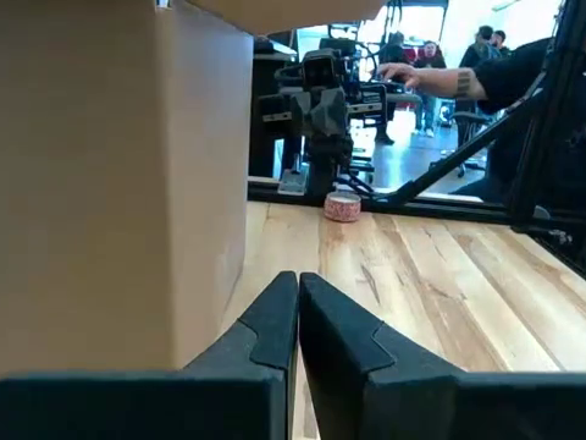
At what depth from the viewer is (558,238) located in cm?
66.5

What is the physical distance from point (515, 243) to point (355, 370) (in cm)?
61.8

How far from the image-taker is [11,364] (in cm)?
23.6

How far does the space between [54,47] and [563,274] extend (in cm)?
57.7

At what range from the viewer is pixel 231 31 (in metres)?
0.30

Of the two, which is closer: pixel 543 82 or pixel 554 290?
pixel 554 290

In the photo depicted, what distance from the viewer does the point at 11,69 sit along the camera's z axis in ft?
0.57

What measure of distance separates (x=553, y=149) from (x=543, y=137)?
0.03 metres

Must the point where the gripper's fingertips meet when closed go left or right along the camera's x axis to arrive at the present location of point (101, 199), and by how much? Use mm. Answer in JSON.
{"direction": "left", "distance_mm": 100}

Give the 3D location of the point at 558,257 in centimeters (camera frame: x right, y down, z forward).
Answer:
(36.1, 5.1, 56.0)

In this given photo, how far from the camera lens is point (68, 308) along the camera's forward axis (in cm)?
21.9

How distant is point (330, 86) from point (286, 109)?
7.4 centimetres

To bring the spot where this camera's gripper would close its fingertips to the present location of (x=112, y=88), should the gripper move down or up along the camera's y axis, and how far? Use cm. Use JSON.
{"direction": "up", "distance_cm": 8.1}

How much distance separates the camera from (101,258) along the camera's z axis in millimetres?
207

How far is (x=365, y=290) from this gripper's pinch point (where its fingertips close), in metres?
0.32

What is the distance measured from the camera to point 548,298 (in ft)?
1.47

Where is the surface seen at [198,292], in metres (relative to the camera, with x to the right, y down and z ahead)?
(-0.064, 0.049, 0.263)

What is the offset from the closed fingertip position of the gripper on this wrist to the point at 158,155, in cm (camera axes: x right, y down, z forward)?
(-6.8, -5.2, 7.9)

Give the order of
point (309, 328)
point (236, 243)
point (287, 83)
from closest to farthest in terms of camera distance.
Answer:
point (309, 328), point (236, 243), point (287, 83)

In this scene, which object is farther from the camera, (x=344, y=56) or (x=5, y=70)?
(x=344, y=56)

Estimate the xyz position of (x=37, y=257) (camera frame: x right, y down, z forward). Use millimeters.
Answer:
(-141, 21, 207)

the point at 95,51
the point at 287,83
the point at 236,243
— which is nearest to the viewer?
the point at 95,51

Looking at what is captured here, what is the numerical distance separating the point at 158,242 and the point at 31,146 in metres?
0.08

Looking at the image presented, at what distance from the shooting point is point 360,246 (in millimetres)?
531

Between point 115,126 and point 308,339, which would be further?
point 115,126

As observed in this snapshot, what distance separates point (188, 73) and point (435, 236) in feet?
1.56

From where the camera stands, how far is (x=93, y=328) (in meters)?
0.22
